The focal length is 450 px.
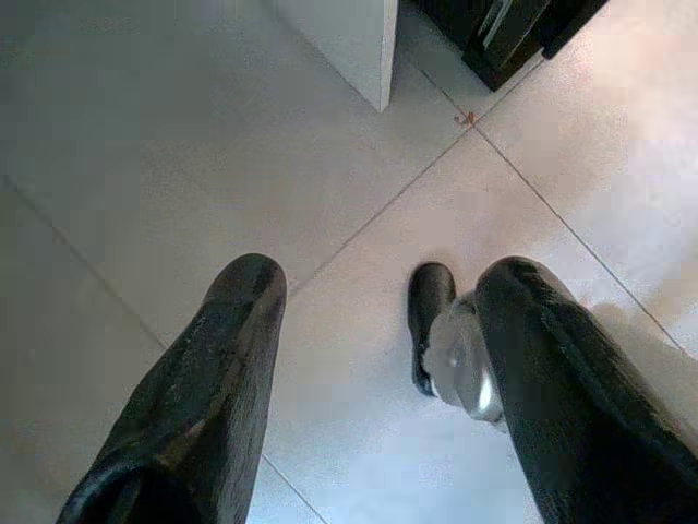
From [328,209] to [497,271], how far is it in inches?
22.29

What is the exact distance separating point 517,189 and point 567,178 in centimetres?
7.2

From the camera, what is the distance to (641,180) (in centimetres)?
64.8

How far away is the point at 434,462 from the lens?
0.655 m

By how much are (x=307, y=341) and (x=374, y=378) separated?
4.48 inches

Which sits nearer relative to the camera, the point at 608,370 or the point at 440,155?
the point at 608,370

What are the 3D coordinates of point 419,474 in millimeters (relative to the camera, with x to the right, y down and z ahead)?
(99, 317, 657)

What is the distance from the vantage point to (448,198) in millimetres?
644

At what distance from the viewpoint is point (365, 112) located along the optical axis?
64.5cm

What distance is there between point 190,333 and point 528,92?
68.8 cm

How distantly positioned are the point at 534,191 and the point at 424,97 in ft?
0.684

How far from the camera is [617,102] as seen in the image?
25.18 inches

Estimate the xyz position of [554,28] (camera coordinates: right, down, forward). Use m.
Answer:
(0.254, -0.291, 0.556)

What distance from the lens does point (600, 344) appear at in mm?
67

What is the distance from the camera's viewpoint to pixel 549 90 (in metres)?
0.643

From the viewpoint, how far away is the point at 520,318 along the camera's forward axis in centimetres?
8.3

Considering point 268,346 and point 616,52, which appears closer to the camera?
point 268,346

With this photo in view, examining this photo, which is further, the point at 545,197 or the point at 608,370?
the point at 545,197

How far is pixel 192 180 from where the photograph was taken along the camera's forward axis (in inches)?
26.62

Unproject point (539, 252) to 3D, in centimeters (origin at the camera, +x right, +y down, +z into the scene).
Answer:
(26.9, -1.1, 64.0)

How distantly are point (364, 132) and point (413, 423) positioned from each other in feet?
1.414
